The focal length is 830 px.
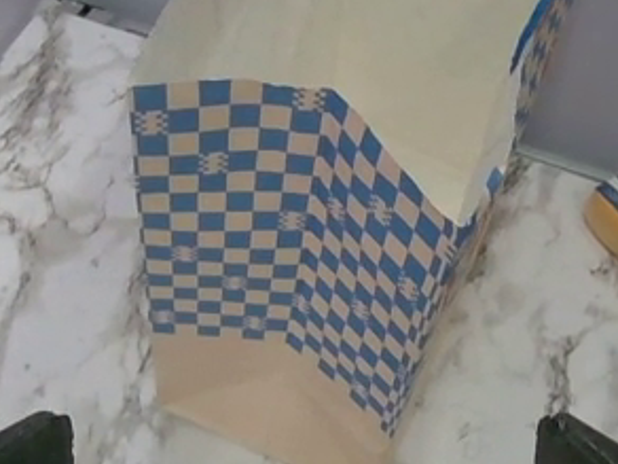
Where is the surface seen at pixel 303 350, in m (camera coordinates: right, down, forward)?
(-0.003, 0.064, 0.440)

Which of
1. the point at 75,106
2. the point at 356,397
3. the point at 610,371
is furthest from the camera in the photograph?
the point at 75,106

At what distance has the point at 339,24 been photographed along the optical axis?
584 mm

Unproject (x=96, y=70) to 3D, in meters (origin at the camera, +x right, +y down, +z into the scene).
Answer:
(-0.175, -0.131, 0.707)

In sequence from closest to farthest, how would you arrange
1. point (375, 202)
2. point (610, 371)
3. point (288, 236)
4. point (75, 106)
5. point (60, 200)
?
point (375, 202), point (288, 236), point (610, 371), point (60, 200), point (75, 106)

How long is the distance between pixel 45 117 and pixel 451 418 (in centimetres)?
39.3

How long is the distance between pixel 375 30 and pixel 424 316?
0.305 metres

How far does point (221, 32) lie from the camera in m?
0.404

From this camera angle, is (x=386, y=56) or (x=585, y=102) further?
(x=585, y=102)

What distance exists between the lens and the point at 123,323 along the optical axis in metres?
0.565

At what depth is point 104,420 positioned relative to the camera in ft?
1.714

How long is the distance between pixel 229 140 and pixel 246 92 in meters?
0.024

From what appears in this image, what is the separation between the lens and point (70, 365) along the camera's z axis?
1.785 feet

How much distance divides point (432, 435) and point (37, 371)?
0.860ft

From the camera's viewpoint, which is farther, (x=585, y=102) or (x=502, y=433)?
(x=585, y=102)

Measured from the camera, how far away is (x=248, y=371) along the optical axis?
0.469 metres

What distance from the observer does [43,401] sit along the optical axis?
0.528m

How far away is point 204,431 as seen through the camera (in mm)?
521

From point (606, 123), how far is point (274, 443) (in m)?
0.393

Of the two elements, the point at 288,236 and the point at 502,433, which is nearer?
the point at 288,236

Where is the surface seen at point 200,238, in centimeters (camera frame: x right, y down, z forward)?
(-4.8, 0.3, 37.3)

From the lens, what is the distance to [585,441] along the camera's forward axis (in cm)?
12.0

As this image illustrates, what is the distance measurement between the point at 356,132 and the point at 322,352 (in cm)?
15.2
